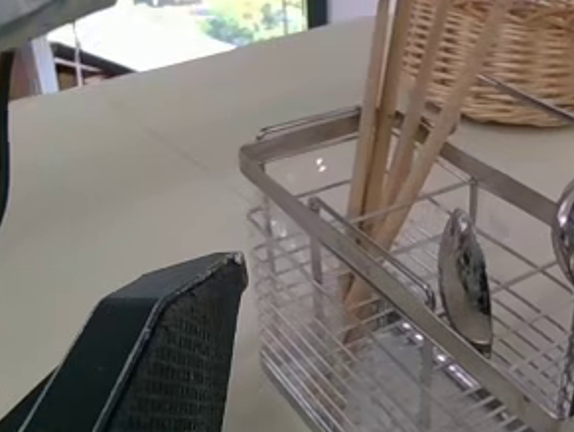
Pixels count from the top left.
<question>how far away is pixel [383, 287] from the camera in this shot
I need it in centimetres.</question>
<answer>25.2 cm</answer>
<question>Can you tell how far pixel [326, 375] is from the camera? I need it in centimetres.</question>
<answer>38.3 cm</answer>
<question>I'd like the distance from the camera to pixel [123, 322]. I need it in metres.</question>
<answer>0.076 m</answer>
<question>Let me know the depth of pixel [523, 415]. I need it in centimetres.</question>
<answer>21.0 cm</answer>
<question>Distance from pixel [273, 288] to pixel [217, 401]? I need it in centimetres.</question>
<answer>28.3 cm</answer>
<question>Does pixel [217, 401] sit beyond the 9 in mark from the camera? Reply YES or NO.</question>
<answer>NO</answer>
